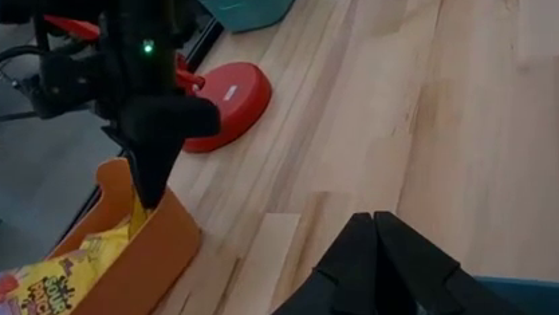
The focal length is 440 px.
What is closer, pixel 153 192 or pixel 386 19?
pixel 153 192

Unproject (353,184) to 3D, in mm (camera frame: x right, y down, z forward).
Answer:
(71, 25, 407)

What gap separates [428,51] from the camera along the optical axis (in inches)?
18.87

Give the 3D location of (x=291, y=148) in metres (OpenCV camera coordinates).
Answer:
(0.015, -0.010, 0.485)

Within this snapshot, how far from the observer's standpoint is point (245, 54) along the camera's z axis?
2.229 ft

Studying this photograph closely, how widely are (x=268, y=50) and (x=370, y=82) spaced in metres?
0.215

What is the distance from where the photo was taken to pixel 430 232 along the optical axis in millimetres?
336

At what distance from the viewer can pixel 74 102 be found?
0.329m

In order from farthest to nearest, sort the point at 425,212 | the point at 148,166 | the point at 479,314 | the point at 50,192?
the point at 50,192 > the point at 148,166 > the point at 425,212 > the point at 479,314

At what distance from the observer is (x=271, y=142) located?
506 millimetres

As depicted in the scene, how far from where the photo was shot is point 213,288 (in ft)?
1.337

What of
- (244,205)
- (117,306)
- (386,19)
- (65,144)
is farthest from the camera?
(65,144)

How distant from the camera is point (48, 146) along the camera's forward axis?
2965 mm

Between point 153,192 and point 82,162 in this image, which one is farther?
point 82,162

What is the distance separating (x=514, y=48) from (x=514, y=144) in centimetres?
12.8

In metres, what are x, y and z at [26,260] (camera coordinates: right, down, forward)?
(-1.204, 0.494, 2.203)

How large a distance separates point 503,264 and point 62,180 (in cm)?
265.9

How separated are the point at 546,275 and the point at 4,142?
376.4 cm

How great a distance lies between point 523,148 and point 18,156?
3364mm

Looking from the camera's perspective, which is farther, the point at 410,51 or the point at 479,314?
the point at 410,51

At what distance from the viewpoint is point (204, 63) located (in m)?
0.726

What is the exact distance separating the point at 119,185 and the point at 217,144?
0.123 metres

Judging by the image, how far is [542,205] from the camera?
0.304m
